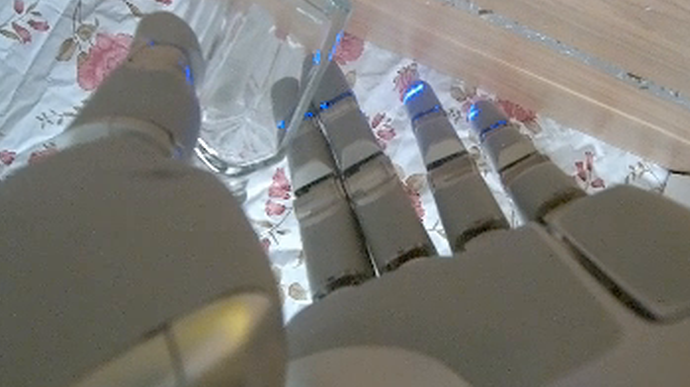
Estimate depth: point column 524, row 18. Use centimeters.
25.9 centimeters
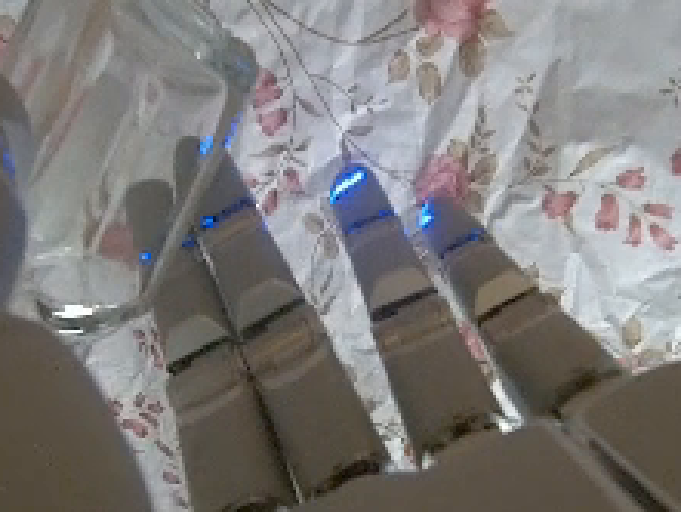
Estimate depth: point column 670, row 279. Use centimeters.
51.2 centimeters
